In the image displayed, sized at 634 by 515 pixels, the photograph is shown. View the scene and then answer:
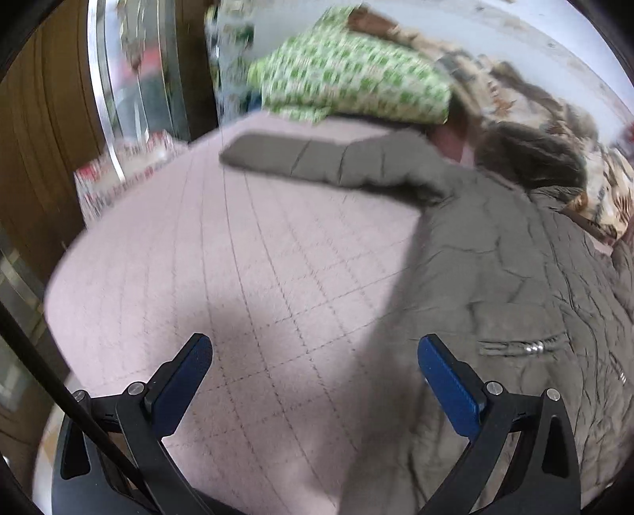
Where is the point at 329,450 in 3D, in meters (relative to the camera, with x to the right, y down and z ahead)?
(0.009, 0.125, 0.131)

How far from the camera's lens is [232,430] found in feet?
0.446

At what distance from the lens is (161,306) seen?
19.6cm

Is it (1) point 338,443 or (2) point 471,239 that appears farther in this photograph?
(2) point 471,239

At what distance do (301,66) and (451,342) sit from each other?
664 mm

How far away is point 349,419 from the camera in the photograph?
14.5 centimetres

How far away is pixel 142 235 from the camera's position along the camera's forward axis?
26.3 centimetres

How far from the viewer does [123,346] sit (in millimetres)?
165

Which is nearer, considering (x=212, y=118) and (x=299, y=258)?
(x=299, y=258)

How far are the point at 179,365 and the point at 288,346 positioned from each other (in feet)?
0.364

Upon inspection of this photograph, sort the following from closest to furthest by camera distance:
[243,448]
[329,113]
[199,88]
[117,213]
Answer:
[243,448] < [117,213] < [329,113] < [199,88]

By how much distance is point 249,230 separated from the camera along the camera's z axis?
0.270 metres

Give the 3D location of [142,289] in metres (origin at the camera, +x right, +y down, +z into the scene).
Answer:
(-0.181, 0.025, 0.207)

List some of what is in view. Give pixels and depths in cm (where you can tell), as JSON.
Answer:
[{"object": "dark fur hood", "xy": [531, 158]}, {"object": "green-patterned pillow", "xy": [352, 79], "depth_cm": 44.1}, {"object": "large grey-brown quilted jacket", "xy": [510, 277], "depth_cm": 20.1}, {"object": "pink quilted bed cover", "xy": [237, 257], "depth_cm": 24.1}, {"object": "mirror", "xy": [131, 79]}]

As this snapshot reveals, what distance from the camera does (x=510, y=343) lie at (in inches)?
5.92

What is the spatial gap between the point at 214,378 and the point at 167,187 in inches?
13.30

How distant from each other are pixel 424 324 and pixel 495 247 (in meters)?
0.168

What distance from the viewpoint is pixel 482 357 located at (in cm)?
14.2
